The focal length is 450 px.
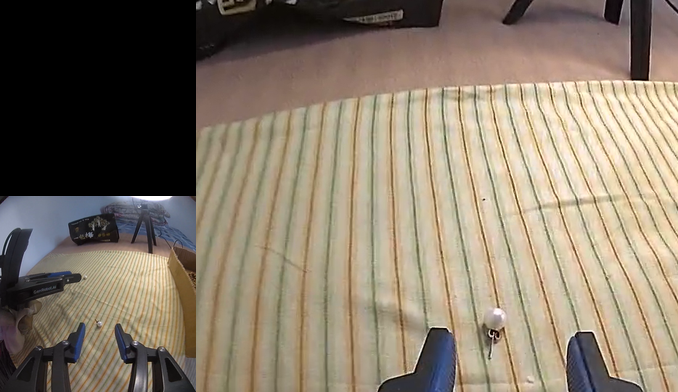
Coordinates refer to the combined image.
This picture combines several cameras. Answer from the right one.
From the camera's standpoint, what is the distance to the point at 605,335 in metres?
0.154

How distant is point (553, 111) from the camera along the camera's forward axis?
0.254 m

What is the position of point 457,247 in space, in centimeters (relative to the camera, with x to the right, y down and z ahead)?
(0.8, 2.1, 18.3)

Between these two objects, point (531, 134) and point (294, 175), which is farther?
point (531, 134)

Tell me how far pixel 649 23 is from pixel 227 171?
0.299m

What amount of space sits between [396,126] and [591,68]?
16.0 centimetres

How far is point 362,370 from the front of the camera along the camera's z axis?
0.145 metres

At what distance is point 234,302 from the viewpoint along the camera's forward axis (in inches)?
6.30

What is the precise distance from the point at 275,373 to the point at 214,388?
0.025 meters

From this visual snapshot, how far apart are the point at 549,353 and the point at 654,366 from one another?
0.041m

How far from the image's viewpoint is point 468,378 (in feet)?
0.470

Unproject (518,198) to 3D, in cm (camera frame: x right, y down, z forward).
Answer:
(3.7, 0.1, 20.4)

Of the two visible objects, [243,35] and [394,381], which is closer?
[394,381]

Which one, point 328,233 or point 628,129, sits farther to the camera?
point 628,129

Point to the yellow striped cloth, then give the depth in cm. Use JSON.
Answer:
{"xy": [214, 281], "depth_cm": 16.6}

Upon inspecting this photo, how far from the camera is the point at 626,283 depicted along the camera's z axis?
170mm

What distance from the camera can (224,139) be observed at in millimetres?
227

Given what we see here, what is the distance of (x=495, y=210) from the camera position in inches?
7.78
